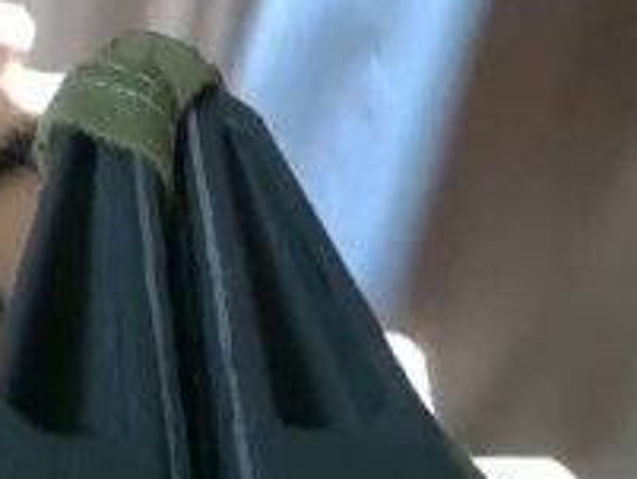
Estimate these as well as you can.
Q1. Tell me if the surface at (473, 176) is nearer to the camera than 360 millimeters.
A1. no

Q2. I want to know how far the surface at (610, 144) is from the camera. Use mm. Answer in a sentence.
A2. Relative to the camera, the surface at (610, 144) sits at a depth of 789 millimeters.

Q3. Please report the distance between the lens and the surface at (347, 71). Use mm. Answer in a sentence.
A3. The surface at (347, 71) lies at roughly 571 millimeters from the camera.

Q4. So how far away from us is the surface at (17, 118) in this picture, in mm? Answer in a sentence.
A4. The distance from the camera to the surface at (17, 118) comes out to 1161 millimeters.

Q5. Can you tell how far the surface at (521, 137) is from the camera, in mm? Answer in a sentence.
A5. The surface at (521, 137) is at a depth of 821 millimeters.

